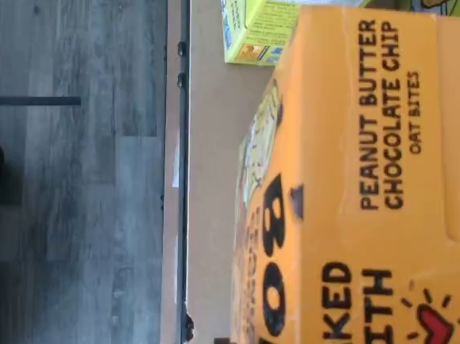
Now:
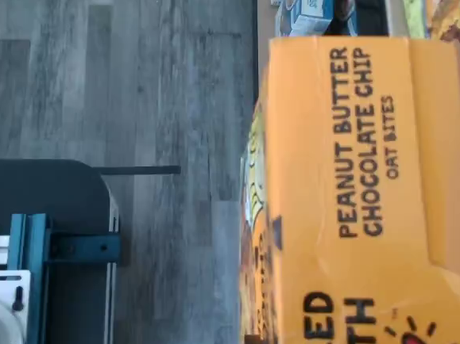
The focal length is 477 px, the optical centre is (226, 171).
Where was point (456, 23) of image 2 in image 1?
out of view
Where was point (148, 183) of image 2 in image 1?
[44, 115]
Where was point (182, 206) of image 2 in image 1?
[82, 141]
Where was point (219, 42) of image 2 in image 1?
out of view
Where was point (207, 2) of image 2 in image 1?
out of view
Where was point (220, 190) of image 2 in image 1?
[125, 125]
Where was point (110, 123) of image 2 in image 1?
[0, 47]
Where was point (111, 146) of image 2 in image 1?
[2, 73]
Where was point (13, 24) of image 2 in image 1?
out of view
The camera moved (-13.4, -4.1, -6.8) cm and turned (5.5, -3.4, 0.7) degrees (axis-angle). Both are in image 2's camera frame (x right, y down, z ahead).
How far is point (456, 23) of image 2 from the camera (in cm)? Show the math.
Match in image 1: out of view, so can't triangulate
Depth ≈ 31.1 cm
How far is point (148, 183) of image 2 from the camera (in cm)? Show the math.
Match in image 1: (44, 115)
Lens distortion: small
Without the rotation = (44, 115) rotated by (-5.5, 3.4, -0.7) degrees = (76, 164)
Parallax in x = 76 − 148 = -72 px
Pixels from centre = 76 − 226 = -150 px
Depth = (focal length × move right − pixels from centre × move ahead) / parallax = (477 × (-13.4) − (-150) × (-6.8)) / (-72) = (-6391.8 − 1020) / (-72) = -7411.8 / (-72) = 102.9 cm
